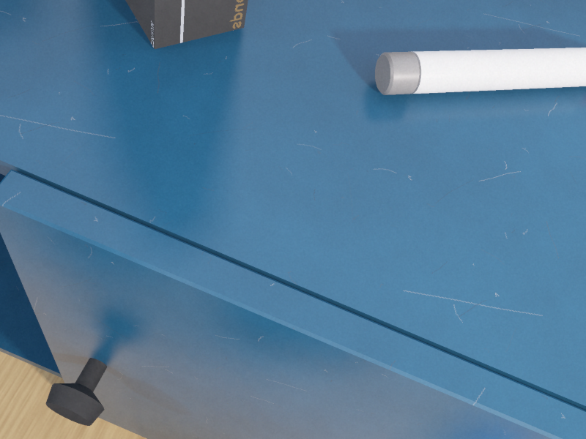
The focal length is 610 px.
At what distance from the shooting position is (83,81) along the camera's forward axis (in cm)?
23.4

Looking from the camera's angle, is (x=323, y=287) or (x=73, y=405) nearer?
(x=323, y=287)

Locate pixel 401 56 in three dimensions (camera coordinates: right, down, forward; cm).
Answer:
(4.4, -6.7, 25.0)

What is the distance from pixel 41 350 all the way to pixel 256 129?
0.925 feet

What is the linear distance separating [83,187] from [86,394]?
0.126 meters

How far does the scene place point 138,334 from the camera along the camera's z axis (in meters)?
0.255

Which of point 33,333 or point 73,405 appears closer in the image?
point 73,405

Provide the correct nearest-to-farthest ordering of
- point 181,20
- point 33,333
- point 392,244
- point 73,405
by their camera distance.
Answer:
point 392,244 → point 181,20 → point 73,405 → point 33,333

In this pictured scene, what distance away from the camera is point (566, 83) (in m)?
0.275

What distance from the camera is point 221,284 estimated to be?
201 mm

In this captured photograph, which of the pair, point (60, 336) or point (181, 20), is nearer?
point (181, 20)

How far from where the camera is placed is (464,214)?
9.25 inches

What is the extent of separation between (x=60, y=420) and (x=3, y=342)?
0.069m

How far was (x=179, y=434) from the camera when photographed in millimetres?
373

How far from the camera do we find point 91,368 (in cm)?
30.4

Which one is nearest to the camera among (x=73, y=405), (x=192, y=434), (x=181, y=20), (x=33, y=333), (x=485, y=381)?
(x=485, y=381)

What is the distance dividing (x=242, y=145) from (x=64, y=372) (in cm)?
20.1

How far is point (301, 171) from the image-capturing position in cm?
23.1

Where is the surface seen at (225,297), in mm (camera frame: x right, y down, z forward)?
(-22, 25, 199)

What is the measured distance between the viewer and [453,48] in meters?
0.286

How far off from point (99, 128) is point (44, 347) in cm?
26.3

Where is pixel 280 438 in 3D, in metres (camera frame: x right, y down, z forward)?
(-0.006, 0.109, 0.304)

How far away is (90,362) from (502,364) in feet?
0.659
